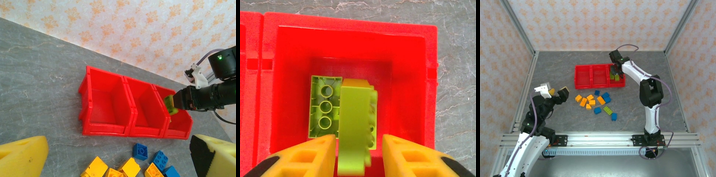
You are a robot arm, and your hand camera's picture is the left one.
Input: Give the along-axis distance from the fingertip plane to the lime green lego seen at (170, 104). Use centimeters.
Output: Something like 33.5 centimeters.
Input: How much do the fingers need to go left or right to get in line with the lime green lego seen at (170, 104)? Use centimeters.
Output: 17.1 centimeters right.
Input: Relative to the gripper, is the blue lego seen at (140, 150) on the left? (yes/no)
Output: No
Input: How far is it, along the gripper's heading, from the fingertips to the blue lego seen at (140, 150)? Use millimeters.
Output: Around 200 millimeters to go.
